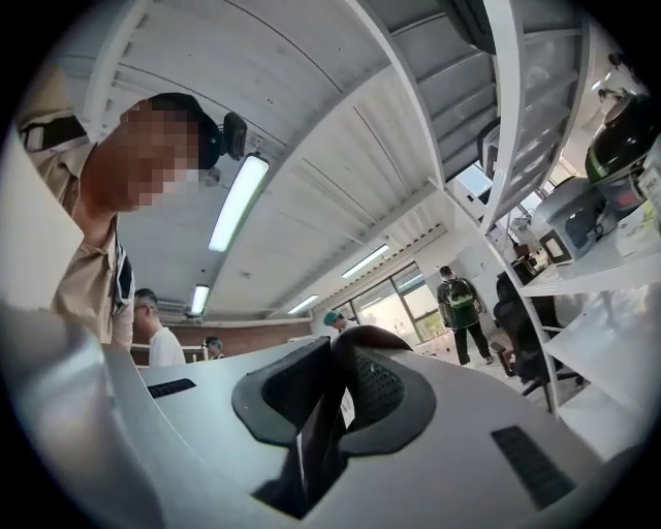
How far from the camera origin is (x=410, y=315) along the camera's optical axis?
4.113m

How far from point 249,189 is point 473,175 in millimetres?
5350

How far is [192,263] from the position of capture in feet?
6.663

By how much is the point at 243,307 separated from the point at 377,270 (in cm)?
418.6

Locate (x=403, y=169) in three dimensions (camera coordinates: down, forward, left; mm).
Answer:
(-1346, 1960, -939)

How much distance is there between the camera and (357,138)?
1.439 metres

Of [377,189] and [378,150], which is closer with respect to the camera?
[378,150]

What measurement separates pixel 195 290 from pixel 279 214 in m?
1.958

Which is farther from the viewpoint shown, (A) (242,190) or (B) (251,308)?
(B) (251,308)

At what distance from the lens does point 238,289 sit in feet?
10.530

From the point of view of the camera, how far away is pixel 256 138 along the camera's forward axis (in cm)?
111.7

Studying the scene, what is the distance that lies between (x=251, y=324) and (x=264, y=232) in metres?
3.507

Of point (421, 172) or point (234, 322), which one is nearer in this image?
point (421, 172)

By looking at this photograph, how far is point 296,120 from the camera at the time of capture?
3.622ft

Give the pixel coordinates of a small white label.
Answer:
(347, 409)

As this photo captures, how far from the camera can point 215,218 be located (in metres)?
1.620

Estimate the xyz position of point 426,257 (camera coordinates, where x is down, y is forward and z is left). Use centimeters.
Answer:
(-14.8, 394.3, -240.4)

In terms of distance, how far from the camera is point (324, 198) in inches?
80.10
